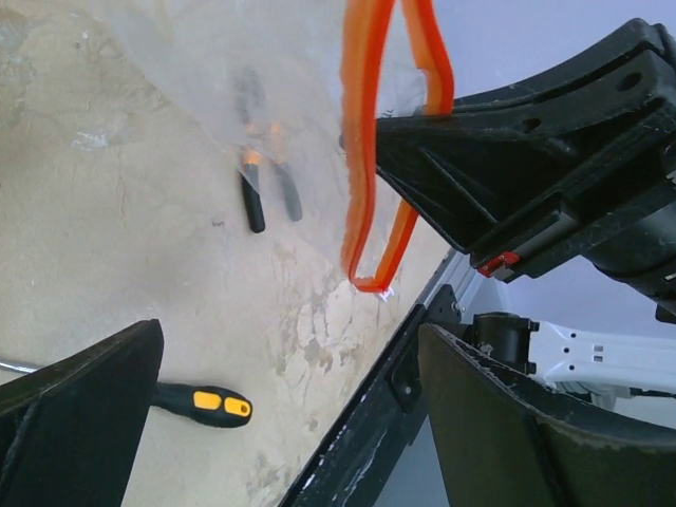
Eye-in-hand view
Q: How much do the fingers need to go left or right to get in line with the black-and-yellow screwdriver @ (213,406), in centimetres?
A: About 6.7 centimetres left, I think.
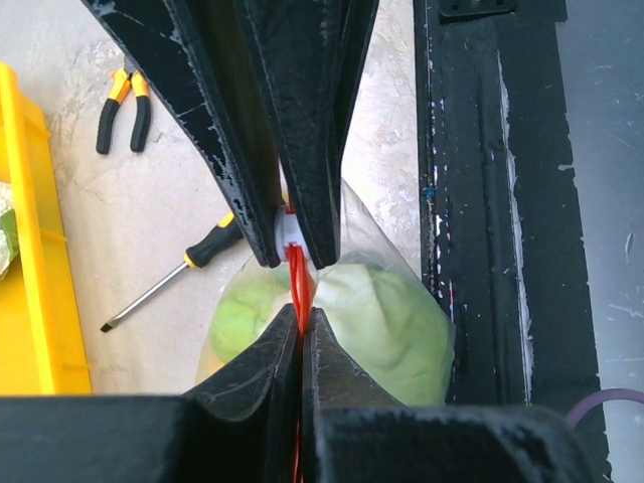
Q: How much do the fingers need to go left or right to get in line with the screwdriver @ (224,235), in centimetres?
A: About 7.9 centimetres left, I think.
